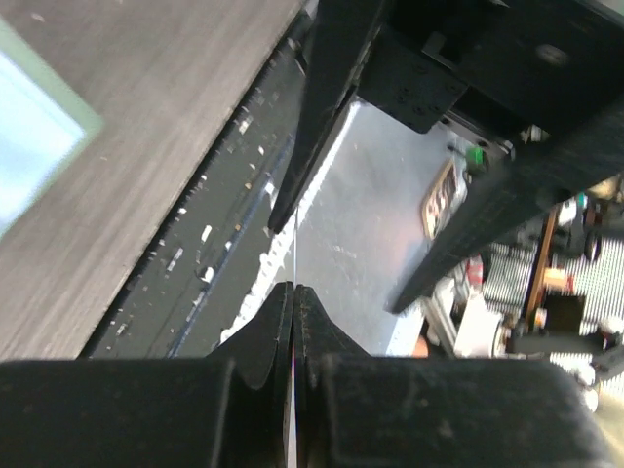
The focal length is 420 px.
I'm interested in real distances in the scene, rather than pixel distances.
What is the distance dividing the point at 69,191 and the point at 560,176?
9.39 inches

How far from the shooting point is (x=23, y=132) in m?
0.199

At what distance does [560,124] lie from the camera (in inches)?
5.49

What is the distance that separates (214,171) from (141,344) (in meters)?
0.137

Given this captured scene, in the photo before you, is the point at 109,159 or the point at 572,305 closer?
the point at 109,159

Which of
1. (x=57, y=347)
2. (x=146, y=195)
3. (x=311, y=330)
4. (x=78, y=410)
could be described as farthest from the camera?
(x=146, y=195)

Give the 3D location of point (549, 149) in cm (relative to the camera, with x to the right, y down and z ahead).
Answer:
(7.4, -2.6, 13.4)

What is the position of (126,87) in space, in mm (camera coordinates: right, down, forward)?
(-114, -90, 253)

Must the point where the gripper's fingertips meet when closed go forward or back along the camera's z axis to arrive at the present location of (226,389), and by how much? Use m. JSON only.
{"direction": "back", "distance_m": 0.115}

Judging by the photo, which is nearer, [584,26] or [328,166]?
[584,26]

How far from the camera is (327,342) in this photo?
0.088 metres

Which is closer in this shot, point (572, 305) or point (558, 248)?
point (572, 305)

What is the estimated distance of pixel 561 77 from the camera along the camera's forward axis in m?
0.128

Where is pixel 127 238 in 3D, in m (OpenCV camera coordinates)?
(-0.120, 0.003, 0.269)

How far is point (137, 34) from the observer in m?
0.254

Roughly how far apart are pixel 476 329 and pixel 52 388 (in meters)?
1.003

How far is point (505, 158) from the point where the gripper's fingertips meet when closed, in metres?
0.090

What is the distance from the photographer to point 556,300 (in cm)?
262.5

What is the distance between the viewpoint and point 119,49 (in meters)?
0.245

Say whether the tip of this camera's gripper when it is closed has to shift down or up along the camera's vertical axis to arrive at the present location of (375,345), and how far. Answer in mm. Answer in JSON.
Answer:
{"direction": "down", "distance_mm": 149}

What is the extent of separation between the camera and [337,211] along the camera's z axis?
0.481 meters

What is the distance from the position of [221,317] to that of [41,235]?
15.9cm

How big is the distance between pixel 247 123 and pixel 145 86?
0.095 m

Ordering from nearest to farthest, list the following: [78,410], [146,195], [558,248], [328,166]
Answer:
[78,410], [146,195], [328,166], [558,248]

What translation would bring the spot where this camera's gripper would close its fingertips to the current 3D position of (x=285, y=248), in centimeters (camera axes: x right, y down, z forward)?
(-1.8, -0.5, 26.0)

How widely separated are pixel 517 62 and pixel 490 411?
129mm

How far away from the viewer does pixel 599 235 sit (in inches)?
138.91
